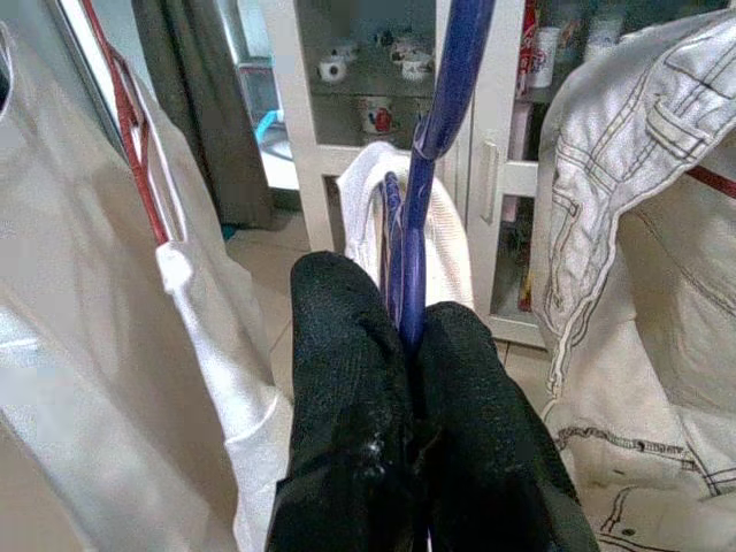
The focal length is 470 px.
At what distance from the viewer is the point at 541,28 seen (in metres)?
0.739

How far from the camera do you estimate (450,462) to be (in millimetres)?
62

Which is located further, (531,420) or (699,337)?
(699,337)

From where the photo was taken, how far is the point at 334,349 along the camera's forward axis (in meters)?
0.067

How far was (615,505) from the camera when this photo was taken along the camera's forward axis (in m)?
0.340

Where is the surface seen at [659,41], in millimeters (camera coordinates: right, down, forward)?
(161, -127, 256)

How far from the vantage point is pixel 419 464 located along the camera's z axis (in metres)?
0.063

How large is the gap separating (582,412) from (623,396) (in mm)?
33

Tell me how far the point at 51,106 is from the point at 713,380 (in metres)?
0.515

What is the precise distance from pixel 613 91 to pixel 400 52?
0.710 metres

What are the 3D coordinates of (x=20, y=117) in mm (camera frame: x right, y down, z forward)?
(-231, -102, 308)

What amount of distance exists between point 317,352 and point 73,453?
0.280m

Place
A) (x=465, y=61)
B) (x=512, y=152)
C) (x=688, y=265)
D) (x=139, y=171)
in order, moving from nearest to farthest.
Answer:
(x=465, y=61)
(x=139, y=171)
(x=688, y=265)
(x=512, y=152)

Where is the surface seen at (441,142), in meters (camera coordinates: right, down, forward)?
(0.011, -0.020, 0.071)

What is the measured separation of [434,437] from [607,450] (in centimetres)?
35.7

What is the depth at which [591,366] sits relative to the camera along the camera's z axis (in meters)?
0.351

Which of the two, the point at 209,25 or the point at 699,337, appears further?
the point at 209,25

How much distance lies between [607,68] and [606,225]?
10.5 centimetres

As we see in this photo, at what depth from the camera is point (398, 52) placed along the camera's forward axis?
909 millimetres

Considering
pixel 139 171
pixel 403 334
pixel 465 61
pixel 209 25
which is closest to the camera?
pixel 465 61

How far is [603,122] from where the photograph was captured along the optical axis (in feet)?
0.923

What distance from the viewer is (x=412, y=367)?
0.267 feet

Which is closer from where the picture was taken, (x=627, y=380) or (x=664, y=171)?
(x=664, y=171)
